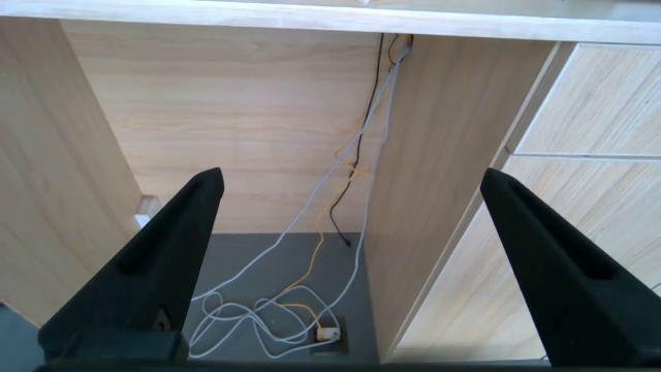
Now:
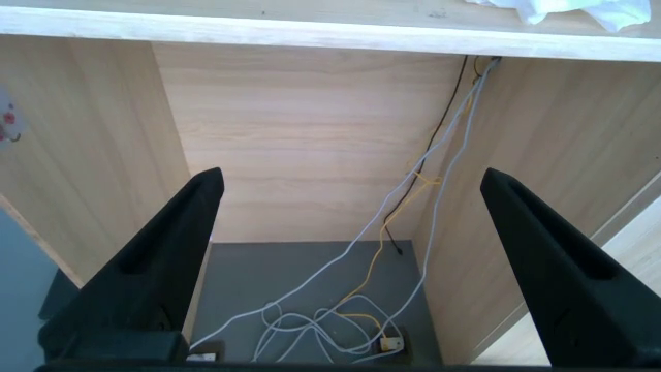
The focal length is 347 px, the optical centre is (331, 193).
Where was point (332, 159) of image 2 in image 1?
[266, 150]
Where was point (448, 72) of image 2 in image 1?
[366, 61]
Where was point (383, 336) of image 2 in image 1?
[318, 326]
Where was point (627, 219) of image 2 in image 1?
[476, 201]
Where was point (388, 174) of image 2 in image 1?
[326, 165]
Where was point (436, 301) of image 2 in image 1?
[374, 292]
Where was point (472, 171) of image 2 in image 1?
[394, 160]
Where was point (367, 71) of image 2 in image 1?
[284, 61]
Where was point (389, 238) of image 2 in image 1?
[336, 230]
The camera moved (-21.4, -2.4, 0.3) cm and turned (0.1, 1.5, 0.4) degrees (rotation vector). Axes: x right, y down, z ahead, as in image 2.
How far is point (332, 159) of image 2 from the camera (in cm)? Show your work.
Match in image 1: (266, 150)
Lens distortion: small
Corrected for the turn = (266, 150) rotated by (-0.1, -1.5, -0.4) degrees = (256, 151)
Disparity in x = 256 - 332 = -76 px
Pixels from centre = 256 - 331 = -75 px
Depth = (focal length * move right - pixels from centre * move ahead) / disparity = (347 * (-21.4) - (-75) * 0.3) / (-76) = (-7425.8 - (-22.5)) / (-76) = -7403.3 / (-76) = 97.4 cm
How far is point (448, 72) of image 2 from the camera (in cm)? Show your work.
Match in image 1: (366, 61)
Lens distortion: small
Corrected for the turn = (366, 61) rotated by (-0.1, -1.5, -0.4) degrees = (356, 62)
Disparity in x = 356 - 448 = -92 px
Pixels from centre = 356 - 331 = 25 px
Depth = (focal length * move right - pixels from centre * move ahead) / disparity = (347 * (-21.4) - 25 * 0.3) / (-92) = (-7425.8 - 7.5) / (-92) = -7433.3 / (-92) = 80.8 cm
